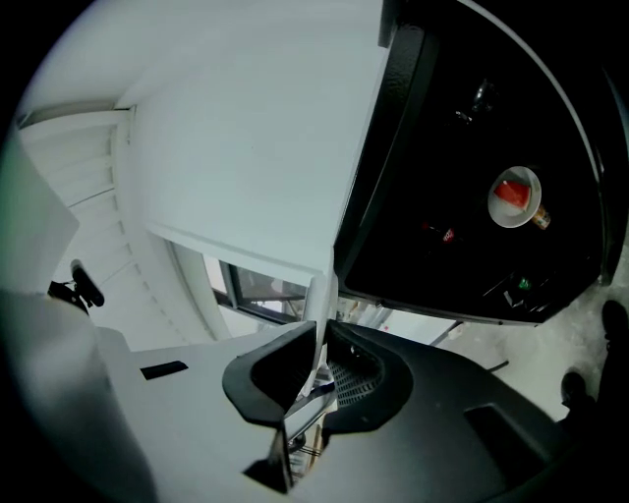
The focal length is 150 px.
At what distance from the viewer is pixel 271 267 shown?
69.0 cm

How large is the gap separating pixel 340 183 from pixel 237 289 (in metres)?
1.39

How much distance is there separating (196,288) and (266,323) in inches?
35.48

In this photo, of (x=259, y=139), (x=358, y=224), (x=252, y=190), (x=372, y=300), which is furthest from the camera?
(x=252, y=190)

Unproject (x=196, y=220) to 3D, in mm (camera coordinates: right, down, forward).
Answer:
(-664, -154, 648)

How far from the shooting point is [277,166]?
1.572 ft

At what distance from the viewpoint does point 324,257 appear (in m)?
0.64

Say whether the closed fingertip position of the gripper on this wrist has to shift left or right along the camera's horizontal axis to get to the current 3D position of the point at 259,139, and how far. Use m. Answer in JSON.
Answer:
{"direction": "left", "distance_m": 0.209}

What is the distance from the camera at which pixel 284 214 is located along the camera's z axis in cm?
56.8

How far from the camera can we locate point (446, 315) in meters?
0.23

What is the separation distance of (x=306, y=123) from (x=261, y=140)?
0.554 feet

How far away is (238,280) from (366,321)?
132.5cm

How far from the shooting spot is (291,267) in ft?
2.22

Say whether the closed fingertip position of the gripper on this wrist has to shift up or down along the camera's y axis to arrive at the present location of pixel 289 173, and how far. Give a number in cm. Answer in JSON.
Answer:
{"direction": "up", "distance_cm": 32.3}

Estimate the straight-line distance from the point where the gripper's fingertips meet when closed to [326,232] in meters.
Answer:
0.49

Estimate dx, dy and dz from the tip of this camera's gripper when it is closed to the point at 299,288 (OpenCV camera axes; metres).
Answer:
(-0.175, 0.279, 1.124)

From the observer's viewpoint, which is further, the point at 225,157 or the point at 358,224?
the point at 225,157

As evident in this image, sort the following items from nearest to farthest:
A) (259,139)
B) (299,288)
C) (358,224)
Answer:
(358,224)
(259,139)
(299,288)

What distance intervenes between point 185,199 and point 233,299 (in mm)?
1075

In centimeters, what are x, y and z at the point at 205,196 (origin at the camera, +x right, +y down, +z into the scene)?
(-54.0, -24.7, 57.5)

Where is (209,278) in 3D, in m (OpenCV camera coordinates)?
(-1.083, 0.285, 1.240)

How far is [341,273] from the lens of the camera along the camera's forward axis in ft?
0.67

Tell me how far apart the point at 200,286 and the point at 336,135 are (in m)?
1.77

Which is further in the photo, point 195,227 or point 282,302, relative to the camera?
point 282,302

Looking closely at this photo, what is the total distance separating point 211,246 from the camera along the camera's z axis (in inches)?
27.35

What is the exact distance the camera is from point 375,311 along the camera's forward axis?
124.8 centimetres
